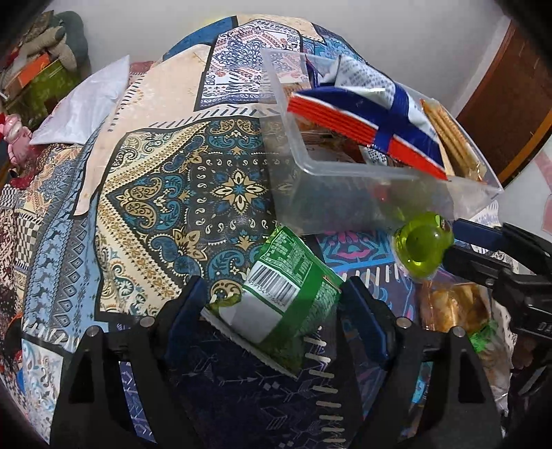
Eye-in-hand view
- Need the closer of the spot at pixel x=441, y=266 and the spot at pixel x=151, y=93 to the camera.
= spot at pixel x=441, y=266
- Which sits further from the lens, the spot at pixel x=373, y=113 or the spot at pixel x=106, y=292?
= spot at pixel x=106, y=292
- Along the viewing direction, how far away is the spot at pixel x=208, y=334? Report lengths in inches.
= 3.9
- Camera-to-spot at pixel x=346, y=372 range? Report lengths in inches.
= 3.7
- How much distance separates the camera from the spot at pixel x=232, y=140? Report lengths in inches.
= 6.8
